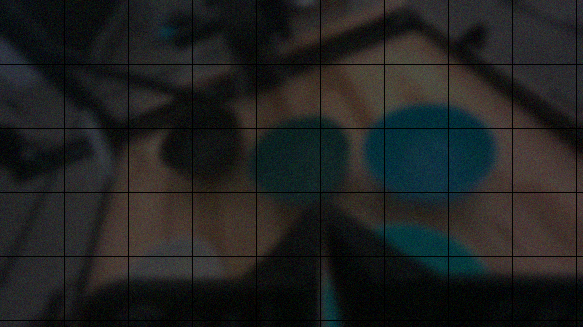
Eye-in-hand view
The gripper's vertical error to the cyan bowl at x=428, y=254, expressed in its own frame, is 13.7 cm down.
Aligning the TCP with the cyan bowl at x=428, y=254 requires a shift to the right.
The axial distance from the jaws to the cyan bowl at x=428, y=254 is 15.4 cm.
